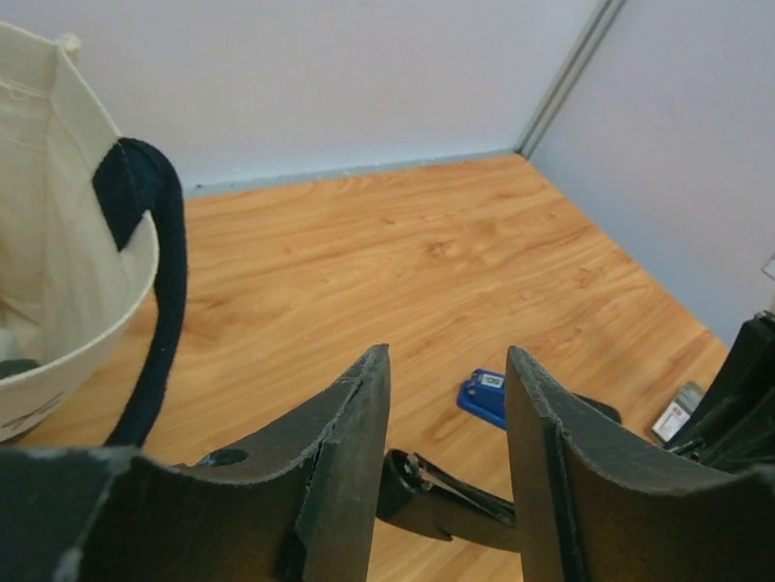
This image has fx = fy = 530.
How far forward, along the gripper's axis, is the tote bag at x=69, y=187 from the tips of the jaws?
Approximately 10.6 centimetres.

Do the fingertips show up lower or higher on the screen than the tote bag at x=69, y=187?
Lower.

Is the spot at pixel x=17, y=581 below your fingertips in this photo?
Yes.

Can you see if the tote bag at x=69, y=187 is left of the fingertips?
yes

